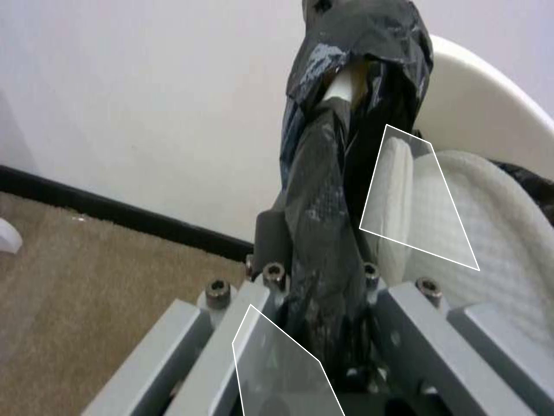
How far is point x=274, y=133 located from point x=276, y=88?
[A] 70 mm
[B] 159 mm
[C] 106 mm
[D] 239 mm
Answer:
A
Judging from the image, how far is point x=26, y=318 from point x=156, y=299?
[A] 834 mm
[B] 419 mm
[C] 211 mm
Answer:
C
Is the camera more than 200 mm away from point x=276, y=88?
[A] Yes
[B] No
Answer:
A
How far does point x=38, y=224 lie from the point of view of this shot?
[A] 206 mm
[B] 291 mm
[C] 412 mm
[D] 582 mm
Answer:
D
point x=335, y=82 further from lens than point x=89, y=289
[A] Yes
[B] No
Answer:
B
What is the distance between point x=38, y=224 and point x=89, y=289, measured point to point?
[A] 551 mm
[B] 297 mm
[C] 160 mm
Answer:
C
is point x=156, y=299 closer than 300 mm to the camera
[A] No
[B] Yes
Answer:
A
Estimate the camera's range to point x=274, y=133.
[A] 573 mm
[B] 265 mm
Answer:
A
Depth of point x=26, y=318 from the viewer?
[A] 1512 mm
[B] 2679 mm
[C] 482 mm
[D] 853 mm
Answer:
C
